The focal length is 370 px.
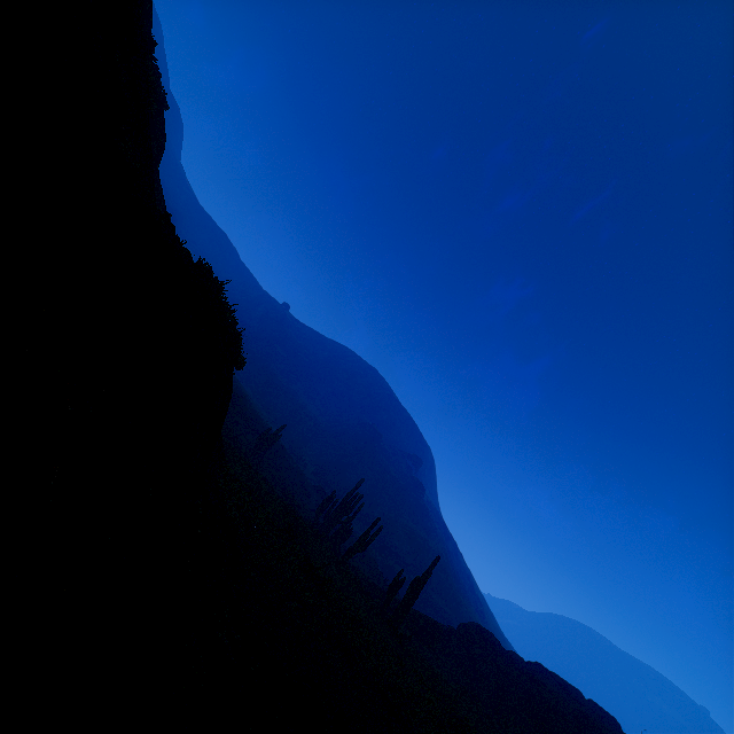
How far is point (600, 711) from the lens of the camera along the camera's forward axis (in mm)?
23703

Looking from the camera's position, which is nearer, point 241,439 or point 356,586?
point 356,586

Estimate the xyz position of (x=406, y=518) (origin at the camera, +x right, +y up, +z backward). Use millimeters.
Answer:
(7028, -26992, -65188)

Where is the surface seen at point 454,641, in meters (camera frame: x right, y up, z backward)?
(6.36, -19.90, -26.59)

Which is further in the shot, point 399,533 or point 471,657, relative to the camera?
point 399,533

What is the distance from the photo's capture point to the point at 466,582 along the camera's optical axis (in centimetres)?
7438

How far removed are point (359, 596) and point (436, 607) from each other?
1672 inches

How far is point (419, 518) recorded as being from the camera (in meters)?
69.2

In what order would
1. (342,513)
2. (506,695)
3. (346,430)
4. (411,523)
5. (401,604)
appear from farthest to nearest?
(346,430)
(411,523)
(342,513)
(506,695)
(401,604)

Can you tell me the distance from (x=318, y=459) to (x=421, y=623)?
1687 inches

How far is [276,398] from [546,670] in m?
54.8

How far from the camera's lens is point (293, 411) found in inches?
2768

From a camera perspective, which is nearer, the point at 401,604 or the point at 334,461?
the point at 401,604

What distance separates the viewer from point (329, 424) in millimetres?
78688

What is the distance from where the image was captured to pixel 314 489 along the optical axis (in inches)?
1863

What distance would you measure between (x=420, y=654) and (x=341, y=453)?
52157 mm

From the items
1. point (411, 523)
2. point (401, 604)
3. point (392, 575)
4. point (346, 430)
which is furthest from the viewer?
point (346, 430)

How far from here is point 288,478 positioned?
4175cm

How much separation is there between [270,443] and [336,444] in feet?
128

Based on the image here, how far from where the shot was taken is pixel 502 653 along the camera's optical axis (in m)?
25.9

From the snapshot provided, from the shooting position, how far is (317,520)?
30453 mm

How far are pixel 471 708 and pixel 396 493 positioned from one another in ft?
173

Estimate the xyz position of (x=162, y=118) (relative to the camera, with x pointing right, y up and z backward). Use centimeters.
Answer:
(-719, 872, -1289)
